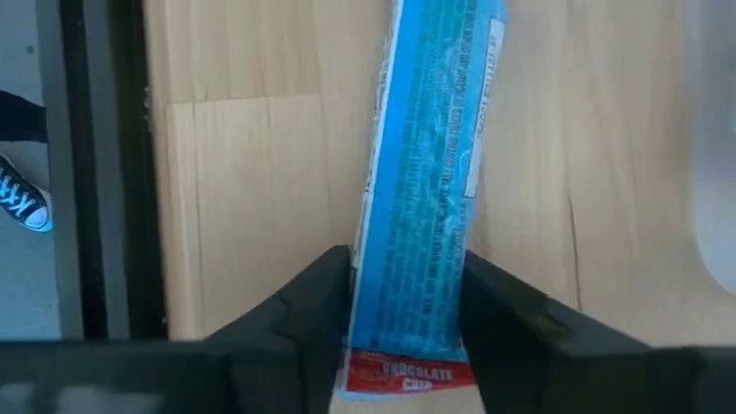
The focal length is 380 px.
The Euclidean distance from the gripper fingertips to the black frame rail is 0.084m.
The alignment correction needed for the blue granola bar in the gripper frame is 0.002m right and 0.032m up.
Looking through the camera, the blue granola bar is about 0.089m away.
